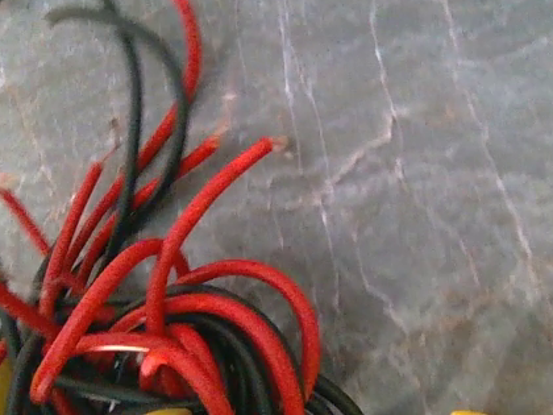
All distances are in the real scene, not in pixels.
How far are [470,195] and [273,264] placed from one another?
46 millimetres

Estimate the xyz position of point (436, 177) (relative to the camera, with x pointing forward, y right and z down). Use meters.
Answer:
(0.094, 0.030, -0.006)

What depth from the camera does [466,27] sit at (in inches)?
3.55

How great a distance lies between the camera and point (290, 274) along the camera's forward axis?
113 mm

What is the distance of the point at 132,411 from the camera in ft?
0.33

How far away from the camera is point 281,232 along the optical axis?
0.11m

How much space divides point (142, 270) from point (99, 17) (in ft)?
0.23

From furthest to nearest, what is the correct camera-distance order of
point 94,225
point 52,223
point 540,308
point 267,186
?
1. point 52,223
2. point 94,225
3. point 267,186
4. point 540,308

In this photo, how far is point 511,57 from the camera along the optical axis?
86 mm

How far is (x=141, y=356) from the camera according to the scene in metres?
0.10

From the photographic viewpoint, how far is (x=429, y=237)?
0.09 meters

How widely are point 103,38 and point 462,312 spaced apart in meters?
0.12

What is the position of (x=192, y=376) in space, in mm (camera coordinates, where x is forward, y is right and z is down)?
(88, -14, 29)

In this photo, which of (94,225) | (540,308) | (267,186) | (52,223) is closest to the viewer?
(540,308)

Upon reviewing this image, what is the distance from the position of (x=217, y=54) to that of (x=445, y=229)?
2.66 inches

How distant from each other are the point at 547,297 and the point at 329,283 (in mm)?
42

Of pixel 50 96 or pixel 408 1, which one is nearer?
pixel 408 1

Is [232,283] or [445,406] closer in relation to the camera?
[445,406]

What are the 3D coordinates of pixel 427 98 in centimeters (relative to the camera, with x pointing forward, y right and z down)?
(9.5, 2.8, -2.0)

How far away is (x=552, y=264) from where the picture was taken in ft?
0.27

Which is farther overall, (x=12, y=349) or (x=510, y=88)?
(x=12, y=349)

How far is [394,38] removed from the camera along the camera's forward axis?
0.10 metres
